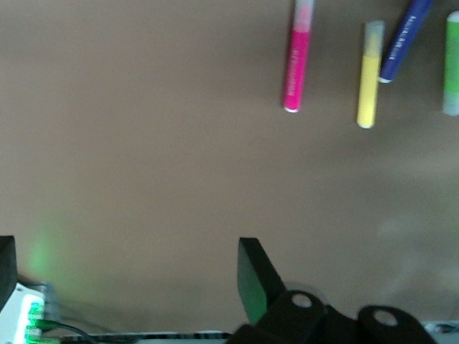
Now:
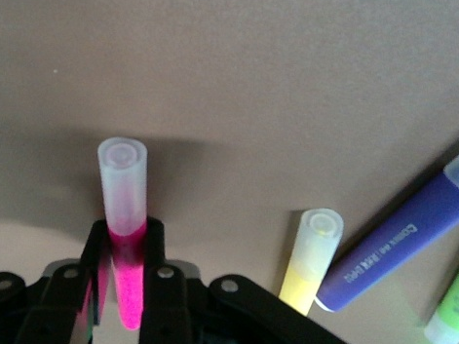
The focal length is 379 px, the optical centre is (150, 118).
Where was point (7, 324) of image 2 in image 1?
on the gripper
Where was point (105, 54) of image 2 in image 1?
out of view
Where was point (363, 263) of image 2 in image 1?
[401, 39]
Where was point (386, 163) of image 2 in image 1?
out of view
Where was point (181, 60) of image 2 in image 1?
out of view
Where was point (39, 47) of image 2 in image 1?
out of view
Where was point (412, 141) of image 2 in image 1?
out of view
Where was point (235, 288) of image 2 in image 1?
on the gripper
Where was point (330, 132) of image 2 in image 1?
out of view
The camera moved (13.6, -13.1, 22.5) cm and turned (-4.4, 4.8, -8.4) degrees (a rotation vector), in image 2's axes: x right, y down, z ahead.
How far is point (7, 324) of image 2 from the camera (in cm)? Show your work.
In image 1: it moves with the camera, so can't triangulate
Depth by eye: about 10.6 cm
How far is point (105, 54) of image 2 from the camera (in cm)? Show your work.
In image 1: out of view, so can't triangulate
Depth by eye: about 9.9 cm
